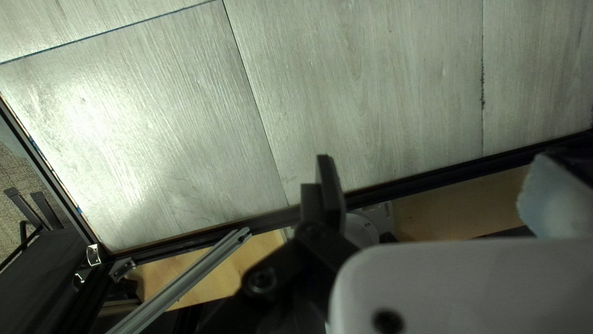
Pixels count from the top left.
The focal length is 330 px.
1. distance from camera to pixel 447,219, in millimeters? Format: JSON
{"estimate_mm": 559}
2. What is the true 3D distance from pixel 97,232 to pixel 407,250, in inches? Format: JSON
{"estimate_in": 22.0}
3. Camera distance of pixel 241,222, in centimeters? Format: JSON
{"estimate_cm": 52.7}
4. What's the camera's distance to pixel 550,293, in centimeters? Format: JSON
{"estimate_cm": 7.1}
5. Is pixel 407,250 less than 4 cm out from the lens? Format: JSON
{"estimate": false}
